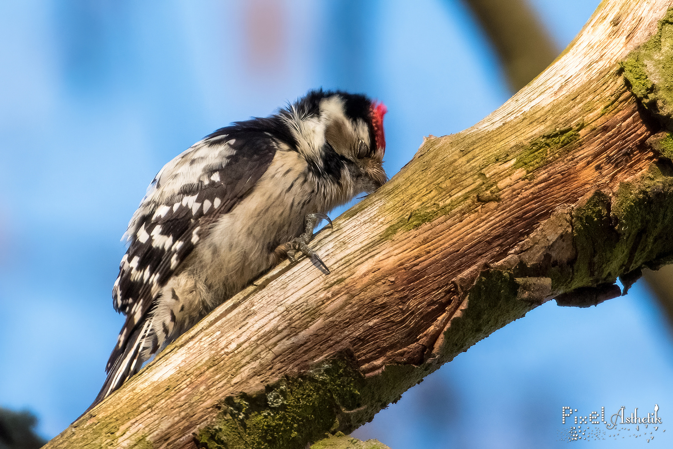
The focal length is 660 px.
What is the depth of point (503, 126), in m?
0.19
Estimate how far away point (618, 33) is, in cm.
18.7
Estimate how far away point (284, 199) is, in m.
0.22
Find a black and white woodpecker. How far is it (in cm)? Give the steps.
Pixel: (237, 214)
Edge pixels: (92, 405), (367, 98)
Span in the image = √((367 - 92)² + (405 - 98)²) = 412 px
True span ≈ 14.0 cm
Depth = focal length · true span / span in the image = 660 · 14.0 / 412 = 22.4 cm
